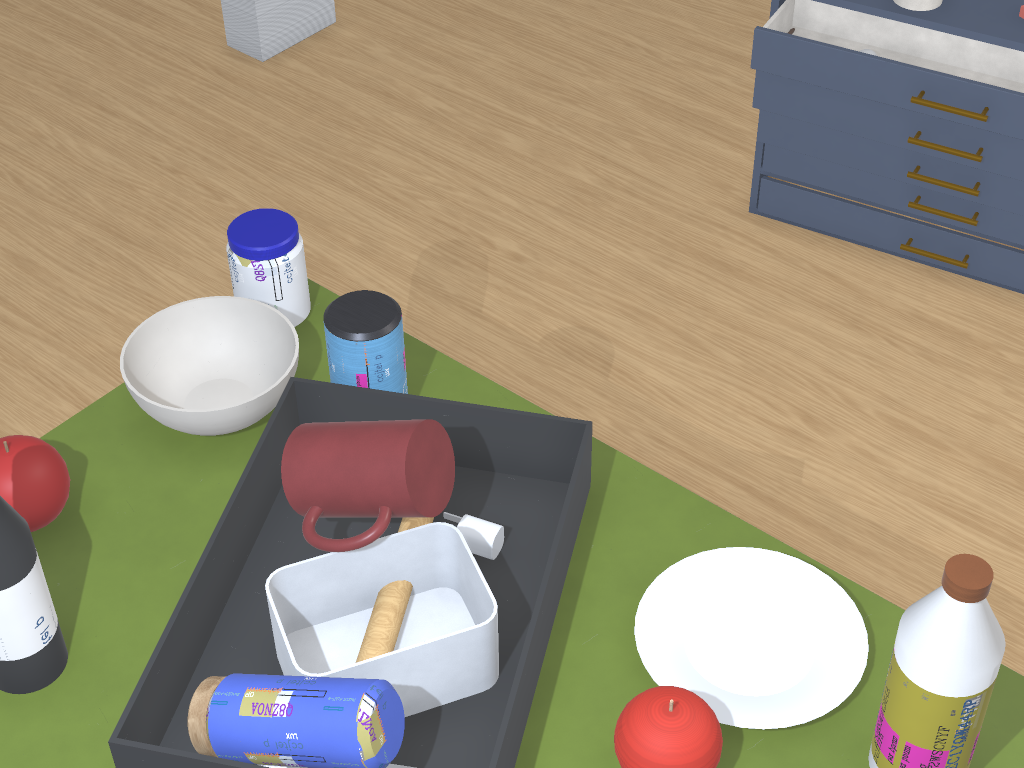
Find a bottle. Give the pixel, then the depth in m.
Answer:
[940,673], 1.027 m

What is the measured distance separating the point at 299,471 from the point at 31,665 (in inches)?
9.56

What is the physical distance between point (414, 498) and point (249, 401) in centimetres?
23.3

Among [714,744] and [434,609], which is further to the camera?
[434,609]

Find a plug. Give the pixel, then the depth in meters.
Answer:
(480,535), 1.279 meters

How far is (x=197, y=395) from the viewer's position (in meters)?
1.443

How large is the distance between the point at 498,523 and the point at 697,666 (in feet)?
0.700

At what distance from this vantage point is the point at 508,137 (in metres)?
3.460

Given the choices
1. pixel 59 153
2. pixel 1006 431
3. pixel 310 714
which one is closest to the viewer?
pixel 310 714

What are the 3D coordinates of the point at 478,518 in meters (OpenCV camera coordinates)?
(-0.027, 0.109, 1.293)

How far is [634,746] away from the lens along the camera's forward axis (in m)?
1.095

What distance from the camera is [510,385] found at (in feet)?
9.386

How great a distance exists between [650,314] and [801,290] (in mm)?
301

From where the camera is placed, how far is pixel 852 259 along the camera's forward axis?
3.125 meters

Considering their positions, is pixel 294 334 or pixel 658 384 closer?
pixel 294 334

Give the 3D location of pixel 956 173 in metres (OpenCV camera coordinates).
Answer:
(0.800, -0.379, 2.880)

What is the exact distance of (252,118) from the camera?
3527 millimetres

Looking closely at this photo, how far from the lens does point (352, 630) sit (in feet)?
4.057

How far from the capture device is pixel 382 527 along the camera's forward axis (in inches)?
46.74
